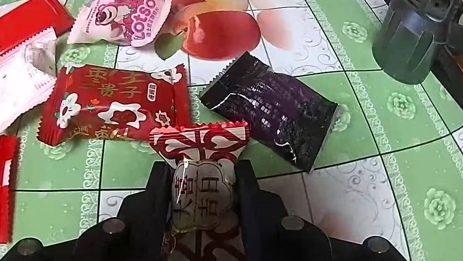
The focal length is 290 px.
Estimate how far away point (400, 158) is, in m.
0.126
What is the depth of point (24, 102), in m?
0.142
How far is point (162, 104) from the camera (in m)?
0.137
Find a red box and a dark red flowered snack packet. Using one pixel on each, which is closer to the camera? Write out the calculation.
Red box: at (41, 12), depth ≈ 19.7 cm
Dark red flowered snack packet: at (93, 101), depth ≈ 12.8 cm
Compare the depths: 12.8 < 19.7
Closer: dark red flowered snack packet
